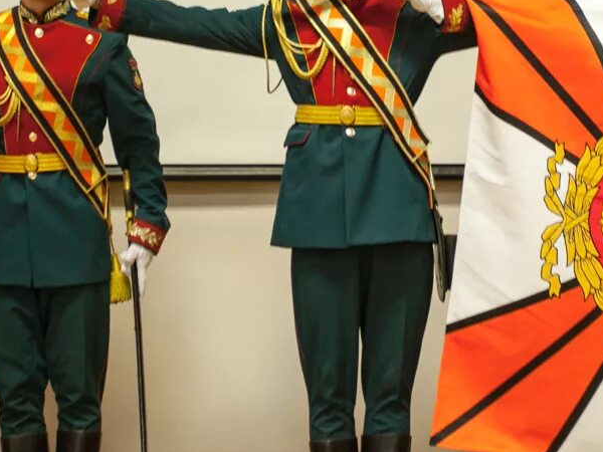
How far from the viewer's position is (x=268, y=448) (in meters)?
3.26

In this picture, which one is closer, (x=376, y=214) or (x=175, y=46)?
(x=376, y=214)

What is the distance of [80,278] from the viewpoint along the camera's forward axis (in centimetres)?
256

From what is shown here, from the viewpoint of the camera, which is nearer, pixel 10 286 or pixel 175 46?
pixel 10 286

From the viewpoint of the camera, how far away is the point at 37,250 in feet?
8.32

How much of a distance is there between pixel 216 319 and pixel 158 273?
215mm

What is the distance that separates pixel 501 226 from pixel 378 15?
0.54m

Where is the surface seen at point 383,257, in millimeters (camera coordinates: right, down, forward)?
(179, 69, 2429)

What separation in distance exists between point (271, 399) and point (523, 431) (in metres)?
1.09

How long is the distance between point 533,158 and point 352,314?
517 millimetres

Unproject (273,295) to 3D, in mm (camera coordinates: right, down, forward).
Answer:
(-79, 203, 3280)

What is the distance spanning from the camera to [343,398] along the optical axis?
8.01 feet

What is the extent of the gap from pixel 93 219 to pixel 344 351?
663 millimetres

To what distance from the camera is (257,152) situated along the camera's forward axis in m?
3.25

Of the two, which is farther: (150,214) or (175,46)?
(175,46)

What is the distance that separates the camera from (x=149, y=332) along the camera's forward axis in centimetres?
327

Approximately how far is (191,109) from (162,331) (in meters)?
0.65

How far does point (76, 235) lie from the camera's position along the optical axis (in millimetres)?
2570

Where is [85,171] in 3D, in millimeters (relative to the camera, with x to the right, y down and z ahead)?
(-495, -127, 2613)

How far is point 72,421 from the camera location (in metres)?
2.63

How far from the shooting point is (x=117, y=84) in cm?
262
